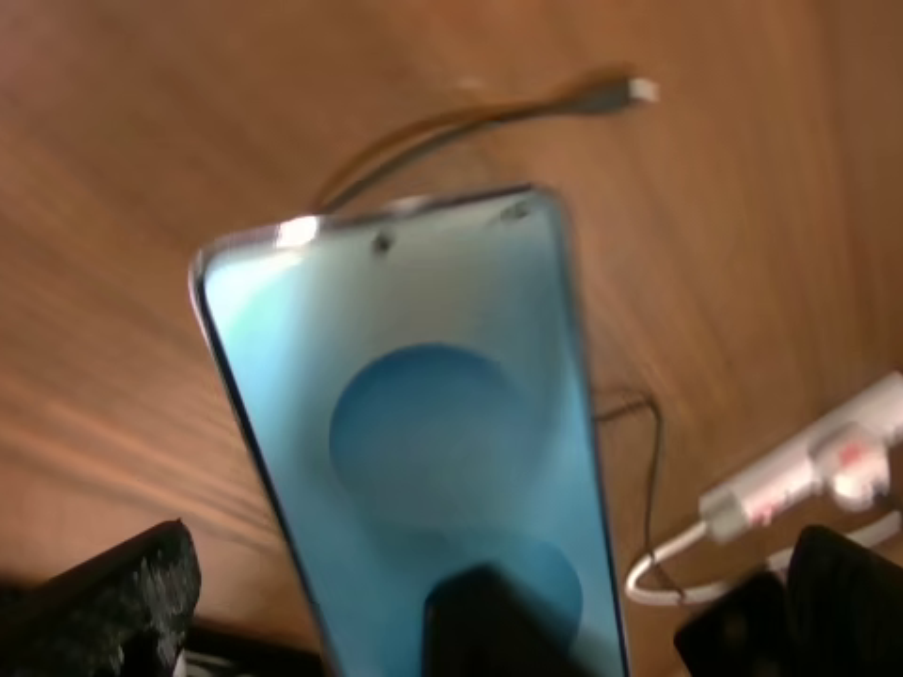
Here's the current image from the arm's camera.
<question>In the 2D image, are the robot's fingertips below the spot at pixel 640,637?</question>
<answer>No.</answer>
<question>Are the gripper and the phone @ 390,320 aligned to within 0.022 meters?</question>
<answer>No</answer>
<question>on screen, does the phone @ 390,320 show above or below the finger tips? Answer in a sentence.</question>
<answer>In the image, the phone @ 390,320 is above the finger tips.</answer>
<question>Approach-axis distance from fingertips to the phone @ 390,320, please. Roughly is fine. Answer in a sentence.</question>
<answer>In the gripper's forward direction, the gap from the tips to the phone @ 390,320 measures 0.03 meters.</answer>
